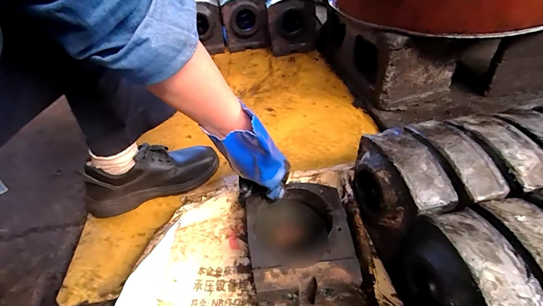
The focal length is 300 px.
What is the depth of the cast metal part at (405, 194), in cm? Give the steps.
Endpoints: (399, 128), (386, 263)
Actual span ≈ 21.3 cm
Apparent span = sqrt((399 - 386)^2 + (263 - 128)^2) = 136 px
Depth = focal length * actual span / apparent span = 300 * 21.3 / 136 = 47.0 cm
